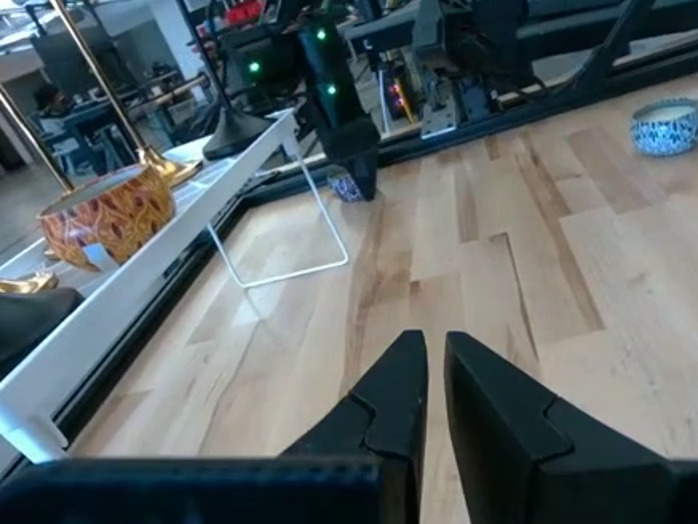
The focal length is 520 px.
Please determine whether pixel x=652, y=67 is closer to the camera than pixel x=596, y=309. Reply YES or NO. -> NO.
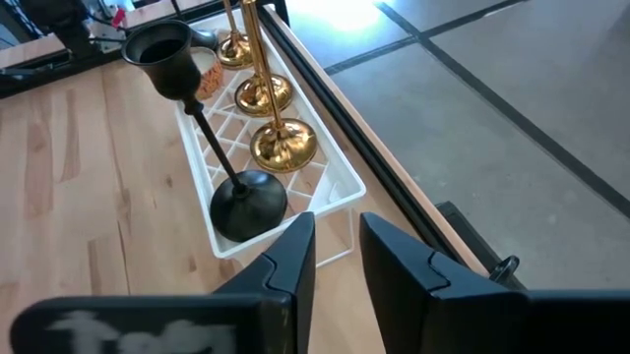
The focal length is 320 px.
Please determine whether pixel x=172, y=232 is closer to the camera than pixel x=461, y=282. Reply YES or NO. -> NO.
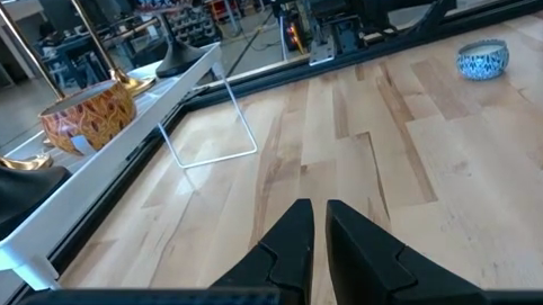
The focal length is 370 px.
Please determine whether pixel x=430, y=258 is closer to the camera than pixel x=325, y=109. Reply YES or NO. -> YES.
